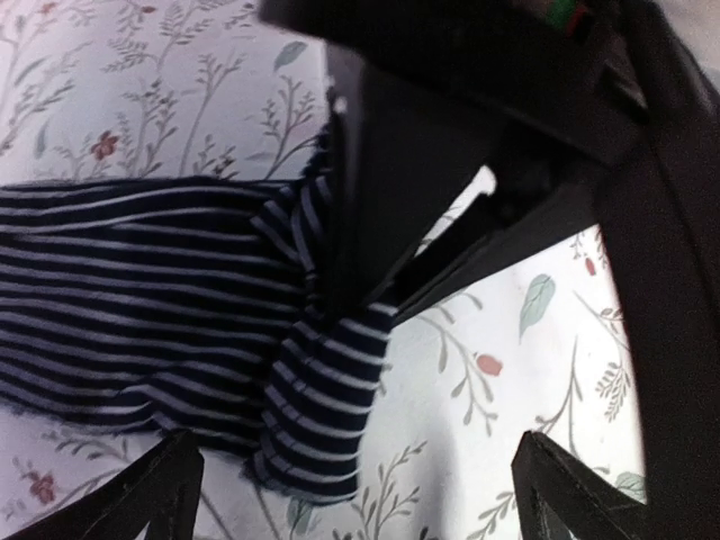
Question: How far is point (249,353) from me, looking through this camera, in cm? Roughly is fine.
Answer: 11 cm or so.

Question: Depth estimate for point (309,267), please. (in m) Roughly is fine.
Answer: Roughly 0.11 m from the viewpoint.

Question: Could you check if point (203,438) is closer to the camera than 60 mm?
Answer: No.

